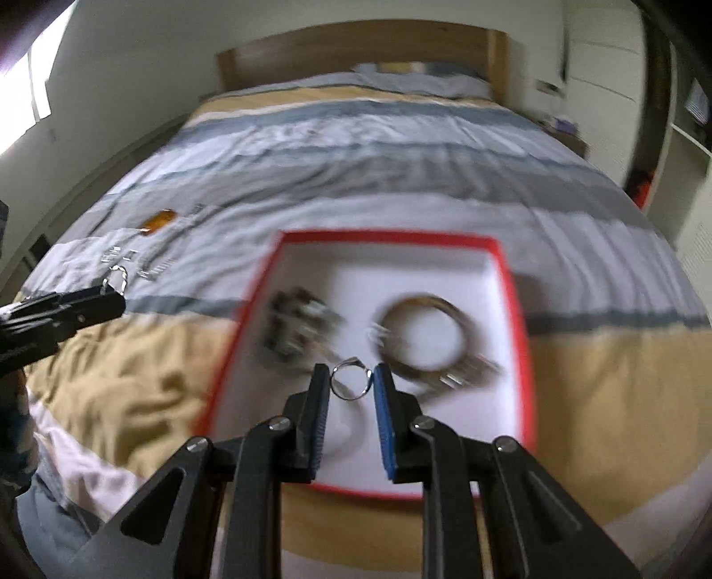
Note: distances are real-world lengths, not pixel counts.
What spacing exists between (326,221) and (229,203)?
0.593ft

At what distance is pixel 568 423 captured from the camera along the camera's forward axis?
14.0 cm

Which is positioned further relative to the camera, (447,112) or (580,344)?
(447,112)

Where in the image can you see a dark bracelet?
(463, 332)

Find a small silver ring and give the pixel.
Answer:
[343, 392]

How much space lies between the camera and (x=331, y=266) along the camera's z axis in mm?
264

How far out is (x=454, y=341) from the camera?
0.201 meters

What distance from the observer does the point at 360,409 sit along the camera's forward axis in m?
0.179

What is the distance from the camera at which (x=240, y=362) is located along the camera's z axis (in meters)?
0.192

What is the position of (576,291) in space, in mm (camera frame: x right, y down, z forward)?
(227, -9, 208)

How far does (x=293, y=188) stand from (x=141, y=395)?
13.46 inches

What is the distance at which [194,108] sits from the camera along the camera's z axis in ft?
4.837

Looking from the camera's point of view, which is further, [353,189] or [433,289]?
[353,189]

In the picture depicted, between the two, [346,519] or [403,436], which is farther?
[346,519]

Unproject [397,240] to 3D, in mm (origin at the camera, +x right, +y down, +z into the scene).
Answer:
(41, -53, 241)

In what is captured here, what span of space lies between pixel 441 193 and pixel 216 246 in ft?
0.983

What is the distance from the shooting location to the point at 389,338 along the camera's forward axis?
0.683 feet

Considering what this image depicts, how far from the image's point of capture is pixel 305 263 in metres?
0.267

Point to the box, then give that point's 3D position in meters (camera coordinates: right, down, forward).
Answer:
(516, 321), at (0.115, 0.015, 0.165)
